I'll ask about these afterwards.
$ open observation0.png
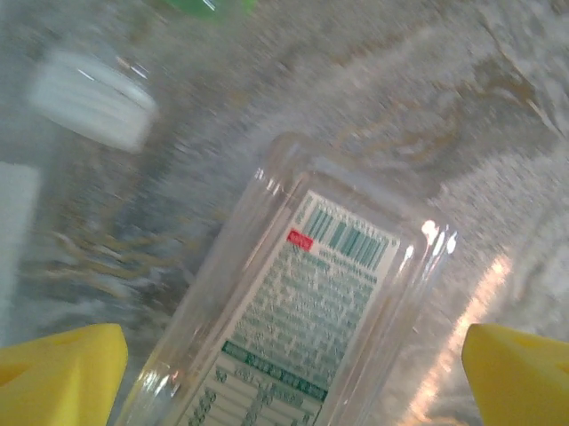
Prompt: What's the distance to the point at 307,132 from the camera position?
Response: 14.5 cm

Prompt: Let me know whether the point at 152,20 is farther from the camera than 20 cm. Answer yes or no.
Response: no

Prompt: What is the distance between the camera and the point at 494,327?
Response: 8.4 cm

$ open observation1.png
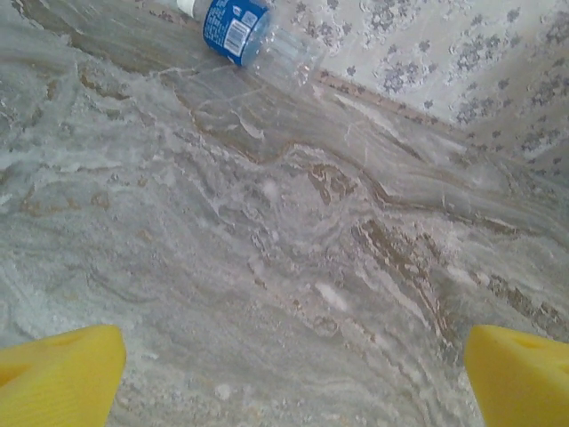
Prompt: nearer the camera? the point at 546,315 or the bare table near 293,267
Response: the bare table near 293,267

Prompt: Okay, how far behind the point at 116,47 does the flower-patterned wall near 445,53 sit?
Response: 6.0 cm

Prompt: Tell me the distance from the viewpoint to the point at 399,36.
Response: 38.8 cm

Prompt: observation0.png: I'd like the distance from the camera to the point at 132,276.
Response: 13.3 cm

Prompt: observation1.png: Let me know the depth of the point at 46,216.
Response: 24.7 cm

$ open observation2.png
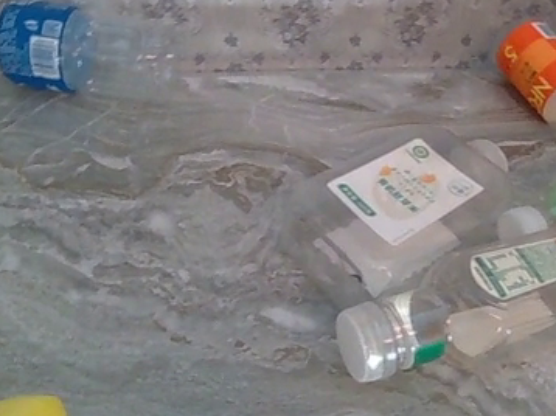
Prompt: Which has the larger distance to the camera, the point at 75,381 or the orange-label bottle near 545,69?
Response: the orange-label bottle near 545,69

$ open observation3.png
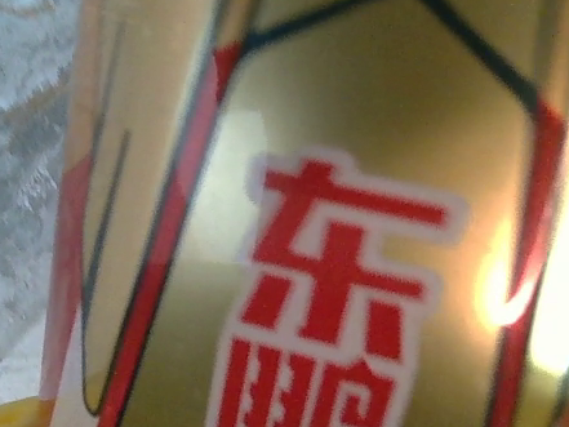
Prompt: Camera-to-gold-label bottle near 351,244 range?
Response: 5.5 cm

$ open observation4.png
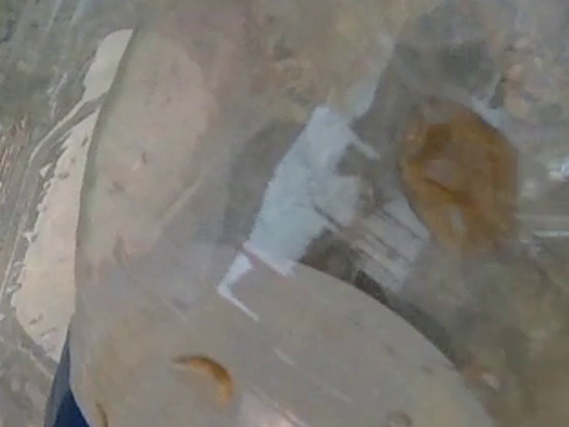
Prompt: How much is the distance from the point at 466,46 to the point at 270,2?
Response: 3.2 cm

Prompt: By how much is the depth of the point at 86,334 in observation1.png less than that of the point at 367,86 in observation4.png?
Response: 2.5 cm

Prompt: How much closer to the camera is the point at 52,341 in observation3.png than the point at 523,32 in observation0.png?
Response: 3.5 cm

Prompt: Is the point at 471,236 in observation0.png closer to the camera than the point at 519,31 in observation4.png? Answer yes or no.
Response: no

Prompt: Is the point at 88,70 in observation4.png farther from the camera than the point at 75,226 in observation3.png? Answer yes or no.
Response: yes

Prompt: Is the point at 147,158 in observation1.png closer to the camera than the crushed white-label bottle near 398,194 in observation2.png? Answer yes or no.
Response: yes

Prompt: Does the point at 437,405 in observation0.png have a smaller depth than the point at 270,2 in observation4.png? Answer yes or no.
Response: no

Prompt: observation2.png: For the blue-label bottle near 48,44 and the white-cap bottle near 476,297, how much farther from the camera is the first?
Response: 14.3 cm

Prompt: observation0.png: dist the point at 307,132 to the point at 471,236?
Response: 8.4 cm

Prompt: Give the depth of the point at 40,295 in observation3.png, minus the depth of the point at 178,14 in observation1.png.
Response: -26.4 cm

